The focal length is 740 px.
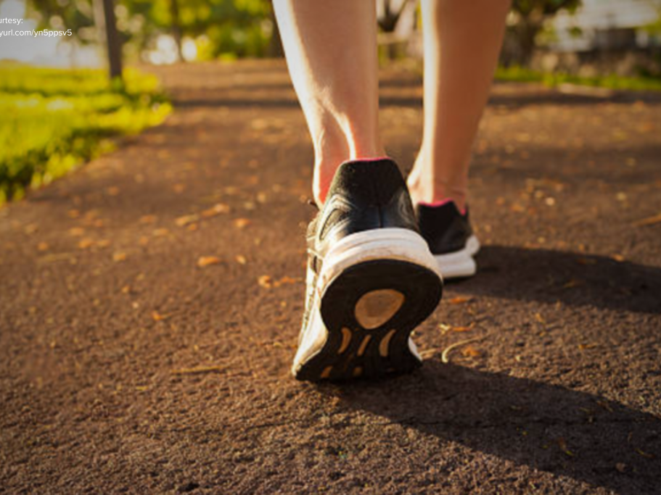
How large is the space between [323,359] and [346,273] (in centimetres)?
27

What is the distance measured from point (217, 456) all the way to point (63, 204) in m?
2.64

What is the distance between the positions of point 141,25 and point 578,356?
189 feet

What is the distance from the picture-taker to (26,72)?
13955 mm

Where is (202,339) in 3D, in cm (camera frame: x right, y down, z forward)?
(-33, 24, 191)

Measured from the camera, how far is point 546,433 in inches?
53.8

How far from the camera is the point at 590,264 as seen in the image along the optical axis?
2.40 metres

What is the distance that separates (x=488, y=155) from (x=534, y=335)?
9.49 feet

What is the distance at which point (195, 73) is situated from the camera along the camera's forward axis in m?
16.3

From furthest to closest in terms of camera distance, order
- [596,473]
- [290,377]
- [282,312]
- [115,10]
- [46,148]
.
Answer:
1. [115,10]
2. [46,148]
3. [282,312]
4. [290,377]
5. [596,473]

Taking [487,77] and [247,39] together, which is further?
[247,39]

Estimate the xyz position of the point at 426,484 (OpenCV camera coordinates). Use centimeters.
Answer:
(16, 39, 122)

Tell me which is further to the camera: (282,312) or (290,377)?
(282,312)

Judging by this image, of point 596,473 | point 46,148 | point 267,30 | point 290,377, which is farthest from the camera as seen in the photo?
point 267,30

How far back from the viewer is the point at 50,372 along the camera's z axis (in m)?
1.75

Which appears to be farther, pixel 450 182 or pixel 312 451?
pixel 450 182

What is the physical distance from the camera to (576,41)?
51.1 feet

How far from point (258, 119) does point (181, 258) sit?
450cm

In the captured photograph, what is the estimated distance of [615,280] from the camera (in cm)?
223

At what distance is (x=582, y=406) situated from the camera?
1463 millimetres

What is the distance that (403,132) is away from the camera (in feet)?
18.8

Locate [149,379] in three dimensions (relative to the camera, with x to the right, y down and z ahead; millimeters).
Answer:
(-414, 302, 1674)

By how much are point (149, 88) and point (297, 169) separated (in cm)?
650
